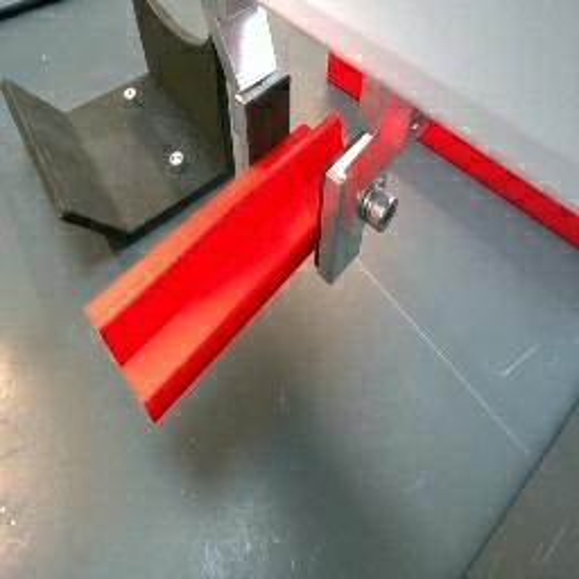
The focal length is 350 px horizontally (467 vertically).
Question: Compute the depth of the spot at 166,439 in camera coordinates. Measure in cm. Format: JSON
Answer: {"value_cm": 16.4}

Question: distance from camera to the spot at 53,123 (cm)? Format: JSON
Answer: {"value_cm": 24.0}

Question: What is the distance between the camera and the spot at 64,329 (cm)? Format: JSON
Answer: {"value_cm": 19.0}

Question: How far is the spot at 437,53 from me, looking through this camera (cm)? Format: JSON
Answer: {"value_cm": 6.3}

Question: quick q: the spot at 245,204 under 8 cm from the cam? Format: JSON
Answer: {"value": false}

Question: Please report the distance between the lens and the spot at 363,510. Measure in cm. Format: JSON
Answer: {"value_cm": 15.0}

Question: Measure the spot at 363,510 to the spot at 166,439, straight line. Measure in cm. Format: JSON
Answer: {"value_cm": 9.1}

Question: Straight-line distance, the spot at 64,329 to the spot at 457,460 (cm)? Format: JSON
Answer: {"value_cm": 20.5}

